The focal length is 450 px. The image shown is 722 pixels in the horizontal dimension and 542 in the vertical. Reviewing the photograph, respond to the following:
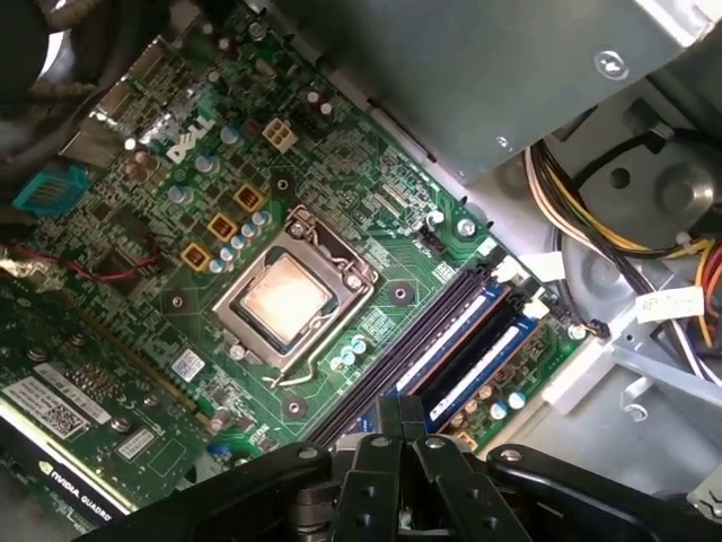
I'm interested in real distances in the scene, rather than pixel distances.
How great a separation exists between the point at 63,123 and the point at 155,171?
0.05 meters

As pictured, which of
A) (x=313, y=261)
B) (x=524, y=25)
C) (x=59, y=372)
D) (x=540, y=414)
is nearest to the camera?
(x=524, y=25)

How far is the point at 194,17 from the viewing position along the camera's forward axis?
179mm

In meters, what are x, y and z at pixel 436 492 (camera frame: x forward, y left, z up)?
(0.095, -0.016, -0.046)

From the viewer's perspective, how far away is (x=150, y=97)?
0.21 m

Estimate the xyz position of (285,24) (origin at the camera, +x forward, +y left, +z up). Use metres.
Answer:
(0.210, 0.036, 0.119)

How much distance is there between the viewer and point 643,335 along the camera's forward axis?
0.22 meters

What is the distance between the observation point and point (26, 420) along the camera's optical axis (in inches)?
5.56

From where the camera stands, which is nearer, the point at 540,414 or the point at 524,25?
the point at 524,25

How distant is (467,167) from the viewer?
188mm

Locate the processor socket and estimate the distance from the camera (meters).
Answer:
(289, 295), 0.206 meters

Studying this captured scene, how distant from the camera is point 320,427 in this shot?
0.688 feet

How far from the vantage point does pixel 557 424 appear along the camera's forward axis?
0.761ft

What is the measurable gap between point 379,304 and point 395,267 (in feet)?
0.06

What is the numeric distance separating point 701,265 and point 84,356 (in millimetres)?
254

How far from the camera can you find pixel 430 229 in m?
0.21

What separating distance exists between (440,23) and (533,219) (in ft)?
0.42

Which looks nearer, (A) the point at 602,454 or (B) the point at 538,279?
(B) the point at 538,279
